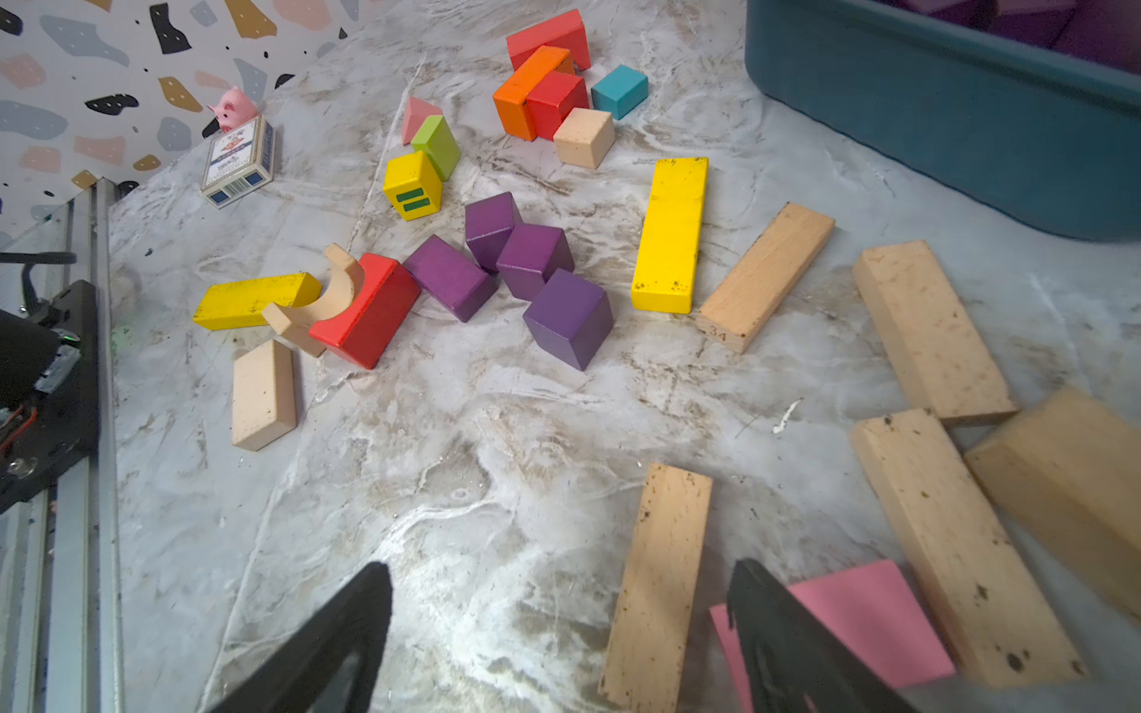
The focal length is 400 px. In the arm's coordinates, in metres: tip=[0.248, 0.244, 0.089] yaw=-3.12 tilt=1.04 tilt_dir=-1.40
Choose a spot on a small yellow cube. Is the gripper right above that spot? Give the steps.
Small yellow cube: at (412, 185)
Going straight down, the gripper lands at: (609, 596)
Error right in the picture: about -0.116 m
Error up in the picture: about 0.224 m
Picture right, in the arm's axes = (cos(yaw), sin(yaw)) = (cos(-3.12), sin(-3.12)) = (-1.000, -0.022)
Picture up, in the arm's axes = (-sin(yaw), cos(yaw)) = (0.022, -1.000)
Move = error right * picture right + error up * picture up = -0.116 * (-1.000, -0.022) + 0.224 * (0.022, -1.000) = (0.121, -0.221) m
Target = tip + move = (0.248, 0.244) + (0.121, -0.221) = (0.369, 0.023) m
Length of the move = sqrt(0.121^2 + (-0.221)^2) = 0.252 m
Lined up (within 0.02 m)? 0.252 >= 0.02, so no
